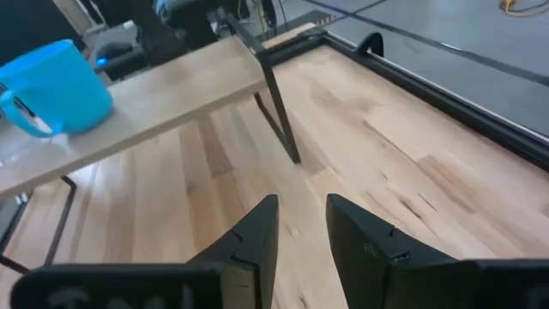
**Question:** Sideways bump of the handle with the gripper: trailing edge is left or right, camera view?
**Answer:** Right.

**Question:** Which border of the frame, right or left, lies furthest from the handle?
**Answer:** Right.

